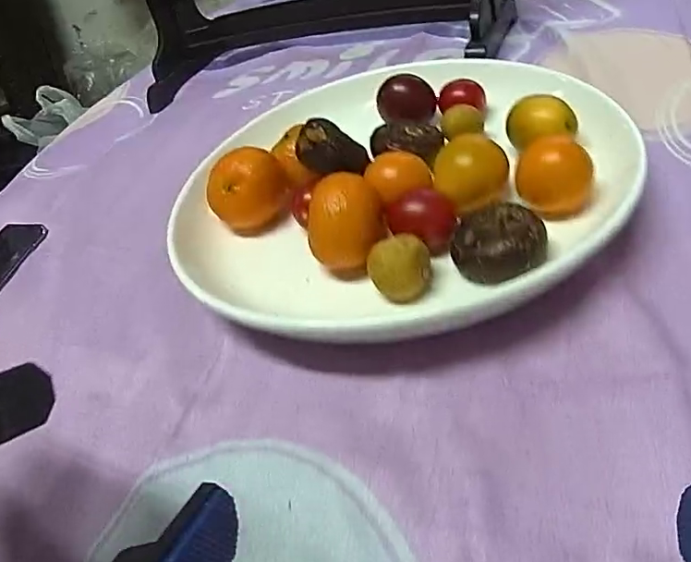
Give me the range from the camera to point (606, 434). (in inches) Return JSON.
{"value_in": 7.2}
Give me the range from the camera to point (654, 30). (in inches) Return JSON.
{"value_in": 15.4}
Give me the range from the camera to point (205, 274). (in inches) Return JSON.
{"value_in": 11.2}
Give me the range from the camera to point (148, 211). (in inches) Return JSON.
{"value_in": 15.5}
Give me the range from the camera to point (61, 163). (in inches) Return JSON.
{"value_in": 20.4}
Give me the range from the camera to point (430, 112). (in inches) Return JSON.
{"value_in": 13.5}
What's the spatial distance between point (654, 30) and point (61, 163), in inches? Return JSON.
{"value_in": 22.0}
